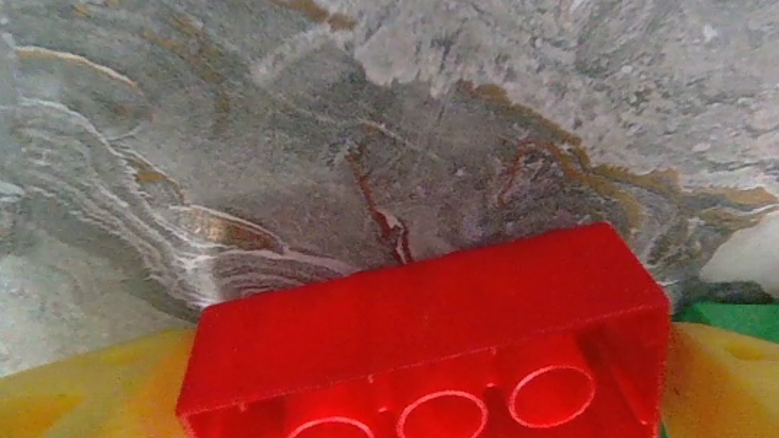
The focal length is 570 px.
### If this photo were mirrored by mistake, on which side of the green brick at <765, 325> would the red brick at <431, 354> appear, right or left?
right

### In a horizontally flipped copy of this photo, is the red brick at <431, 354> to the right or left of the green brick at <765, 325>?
right

